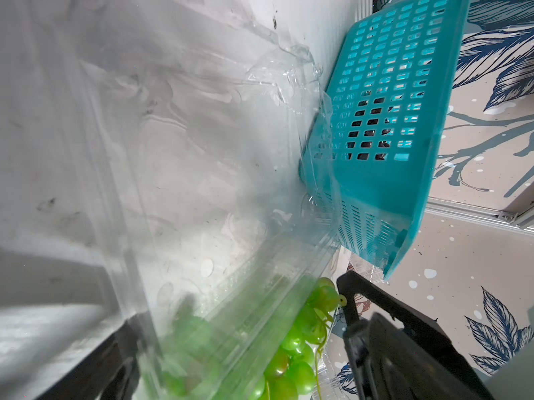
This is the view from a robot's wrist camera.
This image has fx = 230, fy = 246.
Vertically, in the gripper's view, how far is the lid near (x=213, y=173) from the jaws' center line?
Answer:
0.040 m up.
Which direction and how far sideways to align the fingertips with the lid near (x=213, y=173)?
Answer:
0.024 m left.
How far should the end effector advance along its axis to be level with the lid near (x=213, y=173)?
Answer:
0.058 m.
